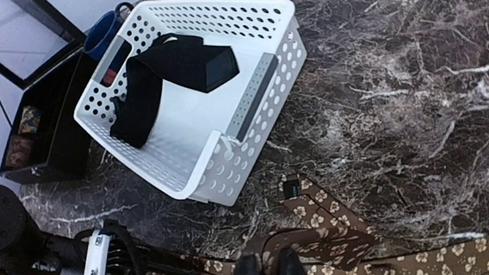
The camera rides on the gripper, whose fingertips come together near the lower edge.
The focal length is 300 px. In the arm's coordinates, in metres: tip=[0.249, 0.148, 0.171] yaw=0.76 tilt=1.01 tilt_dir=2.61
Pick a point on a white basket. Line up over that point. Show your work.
White basket: at (259, 28)
Going straight down, the gripper lands at: (347, 259)
Offset right in the image ~ -0.064 m
Offset up in the image ~ 0.247 m
Image right, in the arm's axes = (cos(yaw), sin(yaw)) = (cos(0.76), sin(0.76)) = (0.725, 0.689)
Image up, in the arm's axes = (-sin(yaw), cos(yaw)) = (-0.689, 0.725)
Move = offset right * image right + offset up * image up = -0.064 * (0.725, 0.689) + 0.247 * (-0.689, 0.725) = (-0.217, 0.135) m
New position = tip + move = (0.249, 0.148) + (-0.217, 0.135) = (0.032, 0.283) m
Distance to move = sqrt((-0.217)**2 + 0.135**2) = 0.256 m
Lined up before the move (within 0.02 m)? 0.256 >= 0.02, so no
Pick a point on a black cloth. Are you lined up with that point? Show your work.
Black cloth: at (176, 59)
Going straight down, the gripper lands at: (347, 259)
Offset right in the image ~ -0.213 m
Offset up in the image ~ 0.275 m
Image right, in the arm's axes = (cos(yaw), sin(yaw)) = (cos(0.76), sin(0.76)) = (0.725, 0.689)
Image up, in the arm's axes = (-sin(yaw), cos(yaw)) = (-0.689, 0.725)
Move = offset right * image right + offset up * image up = -0.213 * (0.725, 0.689) + 0.275 * (-0.689, 0.725) = (-0.344, 0.053) m
New position = tip + move = (0.249, 0.148) + (-0.344, 0.053) = (-0.095, 0.201) m
Distance to move = sqrt((-0.344)**2 + 0.053**2) = 0.348 m
Lined up (within 0.02 m)? 0.348 >= 0.02, so no
